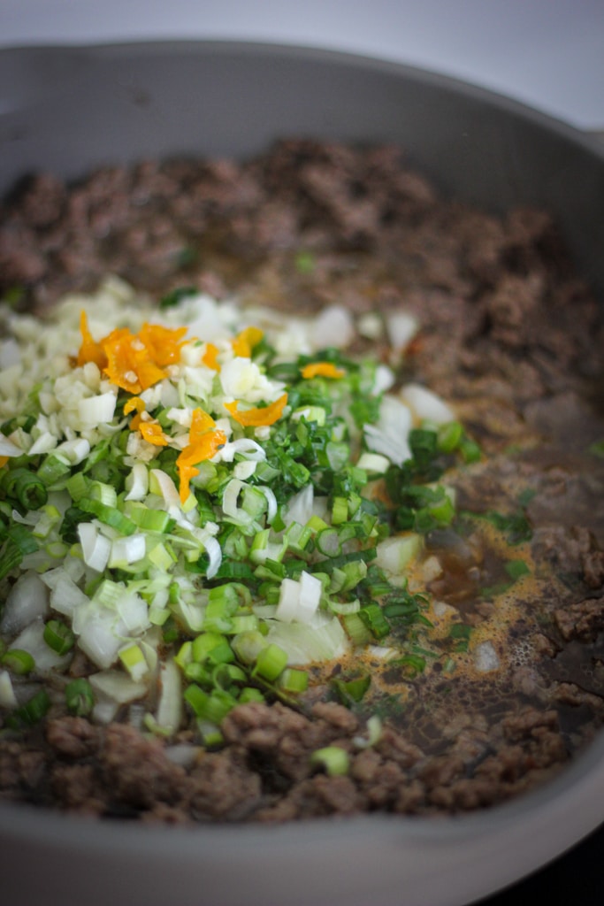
Prompt: How wide must the gripper open to fit around the orange habanero piece at (258, 413), in cm? Answer in JSON.
Response: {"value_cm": 0.5}

Prompt: If you measured straight from the orange habanero piece at (258, 413) to the diced white onion at (309, 641) with a ruler, what would you get, in cm? Answer in JSON.
Response: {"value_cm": 6.2}

Prompt: Tell me how far into the scene the orange habanero piece at (258, 413) sits, measured from the camera. Answer in cm. Answer in JSON.
Response: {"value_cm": 32.5}

Prompt: So how long's the diced white onion at (309, 641), in cm? Answer in JSON.
Response: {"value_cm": 2.1}

